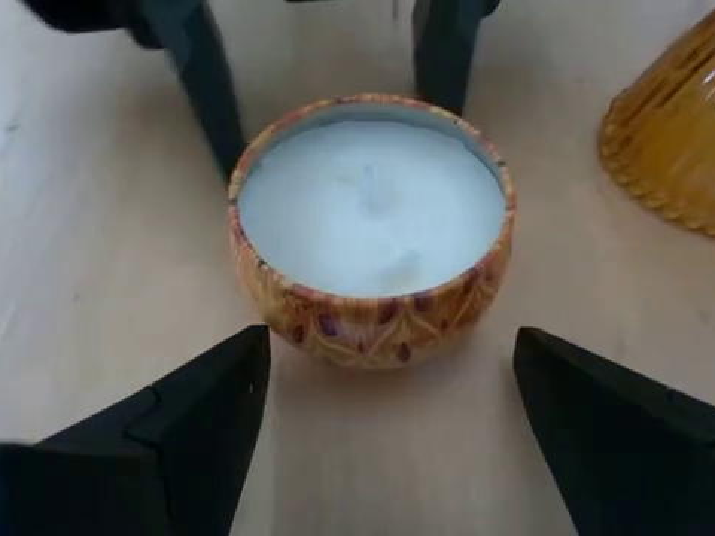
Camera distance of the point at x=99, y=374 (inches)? 4.6 in
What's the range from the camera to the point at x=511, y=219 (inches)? 3.9 in
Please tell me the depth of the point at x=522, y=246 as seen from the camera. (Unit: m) 0.136 m
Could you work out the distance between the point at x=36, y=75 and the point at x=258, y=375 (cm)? 16.4 cm
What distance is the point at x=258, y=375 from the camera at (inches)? 3.8 in
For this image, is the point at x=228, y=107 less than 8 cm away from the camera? no
